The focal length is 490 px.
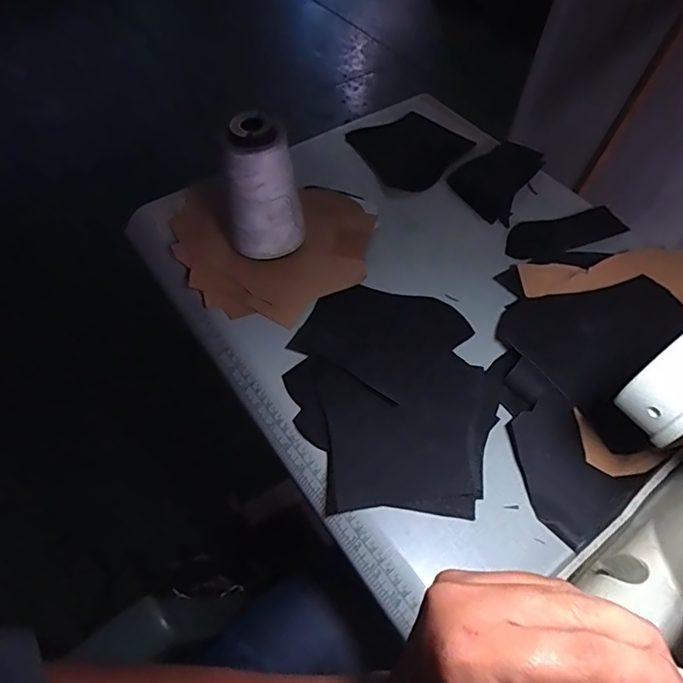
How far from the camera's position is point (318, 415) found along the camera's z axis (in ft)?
1.46

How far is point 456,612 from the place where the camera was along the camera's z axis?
20.9 centimetres

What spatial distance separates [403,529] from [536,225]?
1.352 feet

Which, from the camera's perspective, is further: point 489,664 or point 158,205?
point 158,205

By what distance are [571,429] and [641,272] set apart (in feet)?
0.68

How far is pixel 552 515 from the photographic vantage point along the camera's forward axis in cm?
40.1

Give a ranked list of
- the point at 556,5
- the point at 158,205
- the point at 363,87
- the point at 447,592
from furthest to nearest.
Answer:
the point at 363,87, the point at 556,5, the point at 158,205, the point at 447,592

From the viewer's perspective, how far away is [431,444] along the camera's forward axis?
424 millimetres

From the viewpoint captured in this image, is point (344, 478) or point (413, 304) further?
point (413, 304)

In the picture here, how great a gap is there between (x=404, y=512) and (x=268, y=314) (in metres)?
0.25

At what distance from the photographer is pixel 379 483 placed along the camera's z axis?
41.0cm

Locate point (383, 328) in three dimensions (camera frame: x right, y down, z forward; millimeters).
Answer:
(43, -13, 502)

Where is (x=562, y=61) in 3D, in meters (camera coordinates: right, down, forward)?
(0.487, -0.616, 1.080)

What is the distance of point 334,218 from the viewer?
0.59m

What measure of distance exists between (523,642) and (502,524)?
0.716ft

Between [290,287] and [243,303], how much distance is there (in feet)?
0.17

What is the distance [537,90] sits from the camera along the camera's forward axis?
1159 millimetres

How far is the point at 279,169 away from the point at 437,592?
0.39 meters

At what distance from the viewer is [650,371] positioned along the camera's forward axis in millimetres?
263

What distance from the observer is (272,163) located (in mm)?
465

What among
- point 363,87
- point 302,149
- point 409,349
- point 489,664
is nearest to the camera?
point 489,664

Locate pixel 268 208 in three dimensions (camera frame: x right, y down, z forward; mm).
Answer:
(-74, -134, 494)
